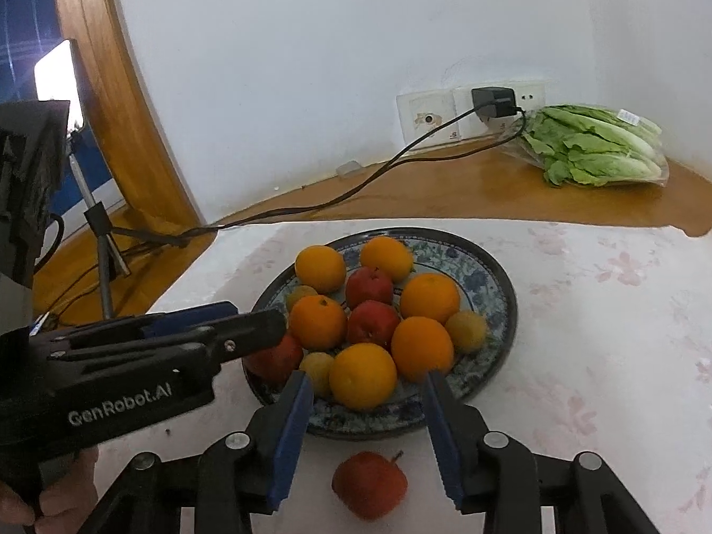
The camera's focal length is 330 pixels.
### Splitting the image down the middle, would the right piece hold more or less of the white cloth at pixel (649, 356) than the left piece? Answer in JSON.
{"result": "more"}

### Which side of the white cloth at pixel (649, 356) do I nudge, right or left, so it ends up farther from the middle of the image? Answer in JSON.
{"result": "left"}

